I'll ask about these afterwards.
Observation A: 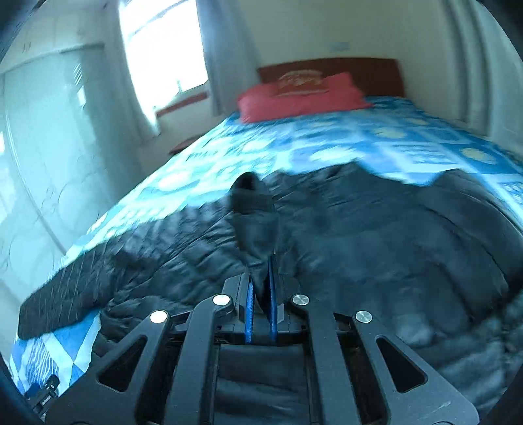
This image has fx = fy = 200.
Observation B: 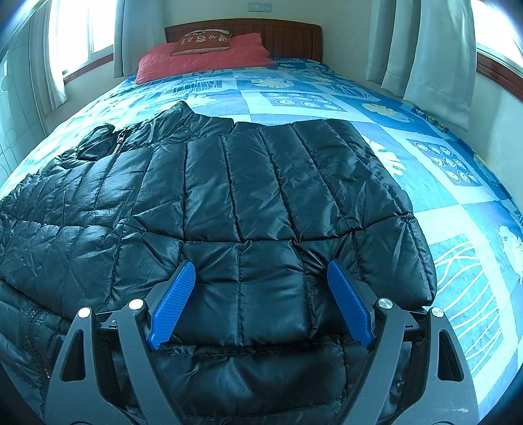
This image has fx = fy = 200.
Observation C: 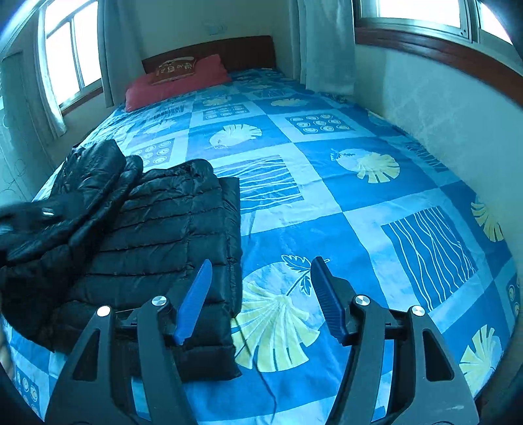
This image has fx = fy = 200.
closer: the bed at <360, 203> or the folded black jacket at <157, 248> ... The folded black jacket
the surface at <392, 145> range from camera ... 16.3 inches
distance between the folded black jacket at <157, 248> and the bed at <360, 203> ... 11.7 inches
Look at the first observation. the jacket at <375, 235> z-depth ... 9.2 inches
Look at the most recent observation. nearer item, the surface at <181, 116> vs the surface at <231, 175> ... The surface at <231, 175>
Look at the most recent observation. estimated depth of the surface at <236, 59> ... 53.9 inches
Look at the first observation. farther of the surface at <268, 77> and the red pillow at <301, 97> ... The surface at <268, 77>
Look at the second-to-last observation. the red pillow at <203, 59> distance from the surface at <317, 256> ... 45.9 inches
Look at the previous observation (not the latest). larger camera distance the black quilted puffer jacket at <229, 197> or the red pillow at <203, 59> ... The red pillow
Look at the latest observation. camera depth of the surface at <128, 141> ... 24.2 inches
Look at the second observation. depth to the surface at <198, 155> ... 6.9 inches
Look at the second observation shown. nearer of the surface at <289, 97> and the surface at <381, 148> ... The surface at <381, 148>
